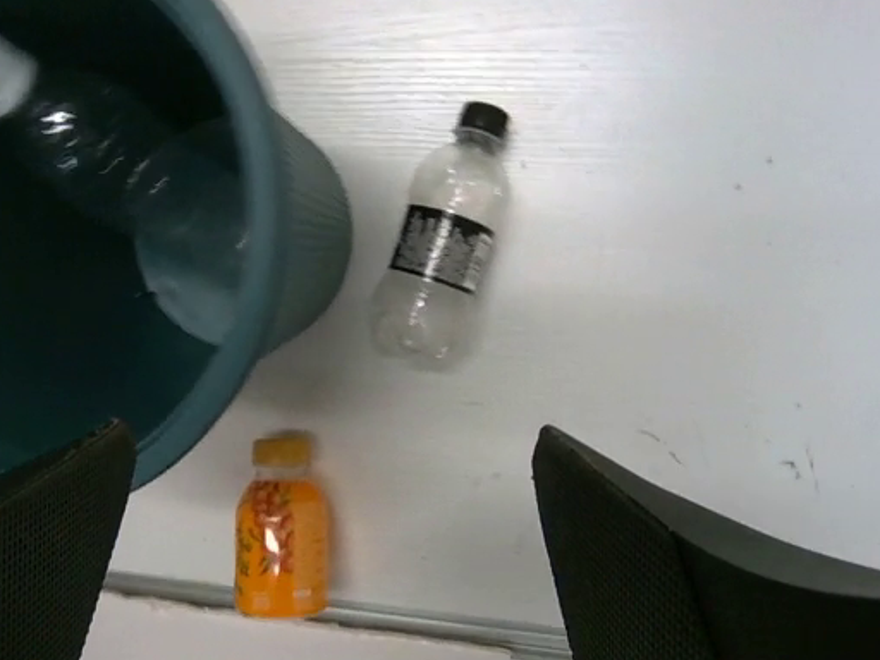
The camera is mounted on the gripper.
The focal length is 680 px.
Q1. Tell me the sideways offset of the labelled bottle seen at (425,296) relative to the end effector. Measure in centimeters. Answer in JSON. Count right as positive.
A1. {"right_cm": 4}

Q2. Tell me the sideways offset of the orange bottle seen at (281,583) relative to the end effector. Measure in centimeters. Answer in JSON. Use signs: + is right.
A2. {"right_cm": -5}

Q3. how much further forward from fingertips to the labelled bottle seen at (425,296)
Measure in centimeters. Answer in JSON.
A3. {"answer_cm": 20}

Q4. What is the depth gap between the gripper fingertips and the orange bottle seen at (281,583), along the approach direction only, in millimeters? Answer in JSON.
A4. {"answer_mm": 82}

